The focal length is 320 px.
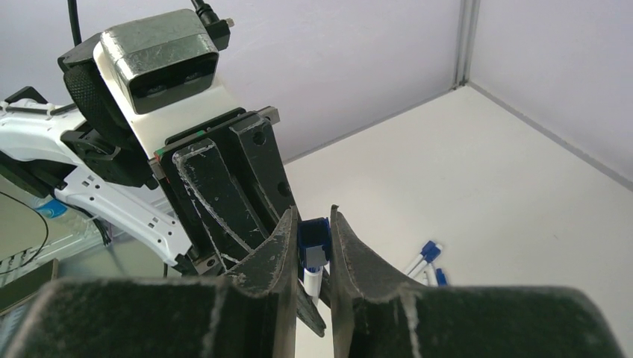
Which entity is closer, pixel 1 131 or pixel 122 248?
pixel 1 131

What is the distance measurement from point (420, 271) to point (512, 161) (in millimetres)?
326

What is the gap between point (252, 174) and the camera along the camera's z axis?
0.178 meters

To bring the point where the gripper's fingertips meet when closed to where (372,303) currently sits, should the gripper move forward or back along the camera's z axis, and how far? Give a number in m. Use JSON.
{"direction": "back", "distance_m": 0.107}

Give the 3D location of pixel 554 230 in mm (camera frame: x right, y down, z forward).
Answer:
(414, 90, 561)

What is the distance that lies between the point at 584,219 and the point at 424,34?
20.68 inches

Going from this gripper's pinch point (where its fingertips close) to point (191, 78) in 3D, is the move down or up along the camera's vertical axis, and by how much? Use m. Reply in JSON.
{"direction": "up", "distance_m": 0.065}

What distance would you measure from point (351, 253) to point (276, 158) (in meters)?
0.104

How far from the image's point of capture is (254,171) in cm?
17.7

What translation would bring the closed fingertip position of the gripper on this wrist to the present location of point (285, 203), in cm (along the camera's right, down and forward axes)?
(-1.8, -0.3, 3.8)

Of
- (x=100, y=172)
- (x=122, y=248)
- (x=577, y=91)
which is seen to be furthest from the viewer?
(x=122, y=248)

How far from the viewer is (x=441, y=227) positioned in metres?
0.611

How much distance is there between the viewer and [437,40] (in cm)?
81.0

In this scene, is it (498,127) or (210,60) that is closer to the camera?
(210,60)

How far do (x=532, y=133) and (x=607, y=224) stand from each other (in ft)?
0.812

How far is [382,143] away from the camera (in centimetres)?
79.3

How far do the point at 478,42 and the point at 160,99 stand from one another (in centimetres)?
86.0

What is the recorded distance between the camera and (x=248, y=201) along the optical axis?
7.06 inches

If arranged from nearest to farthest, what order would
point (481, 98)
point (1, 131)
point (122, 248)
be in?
point (1, 131), point (122, 248), point (481, 98)

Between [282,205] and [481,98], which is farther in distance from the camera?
[481,98]

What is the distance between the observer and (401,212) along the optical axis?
25.62 inches

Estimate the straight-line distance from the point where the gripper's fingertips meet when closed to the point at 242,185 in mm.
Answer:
55

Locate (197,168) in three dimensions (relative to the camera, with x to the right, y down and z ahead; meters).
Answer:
(-0.061, -0.006, 0.162)

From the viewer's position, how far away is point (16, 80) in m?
0.546

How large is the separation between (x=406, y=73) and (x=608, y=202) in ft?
1.672

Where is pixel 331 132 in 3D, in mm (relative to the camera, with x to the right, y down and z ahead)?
(34, -128, 880)

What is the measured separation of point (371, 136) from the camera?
2.670ft
